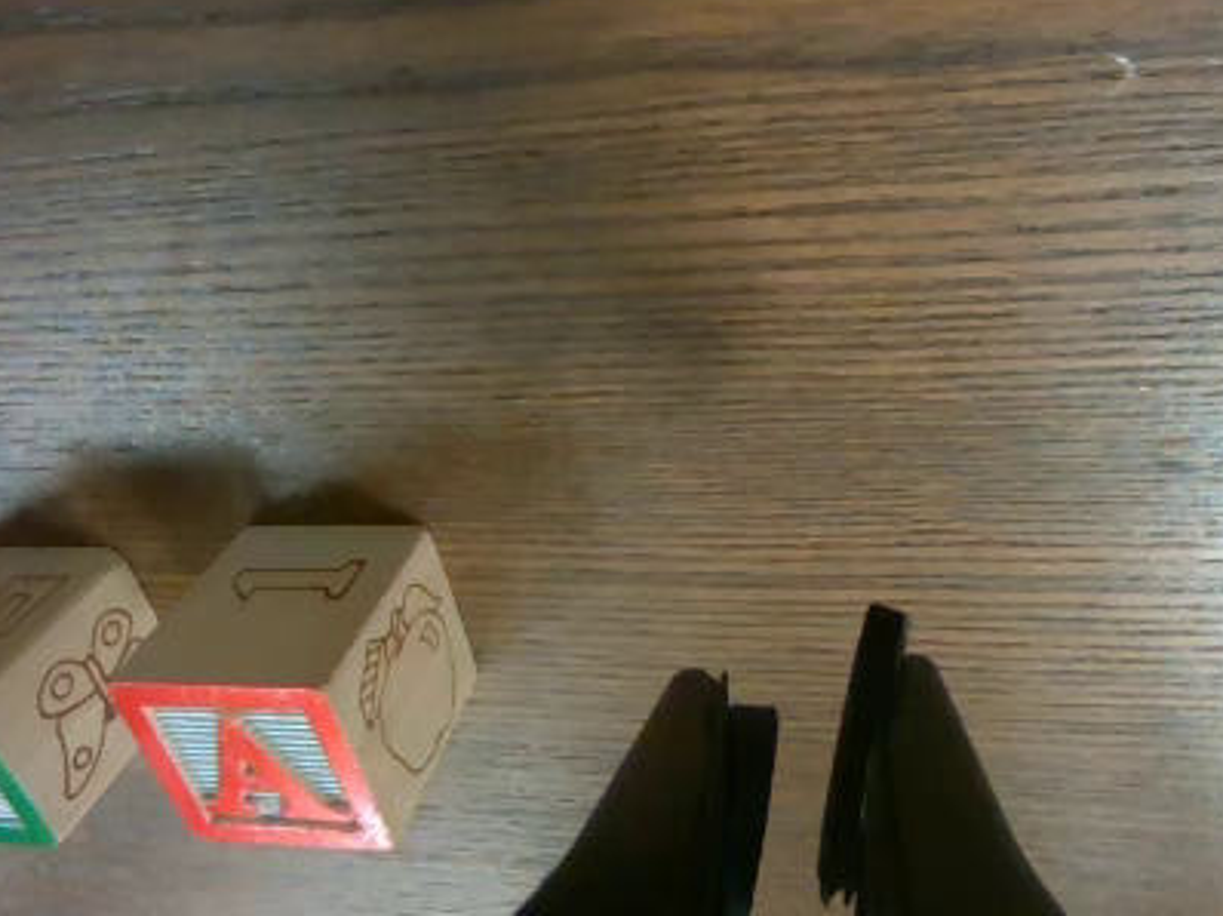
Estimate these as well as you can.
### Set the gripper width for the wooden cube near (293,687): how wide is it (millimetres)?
46 mm

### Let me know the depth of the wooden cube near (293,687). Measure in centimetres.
11.6 cm

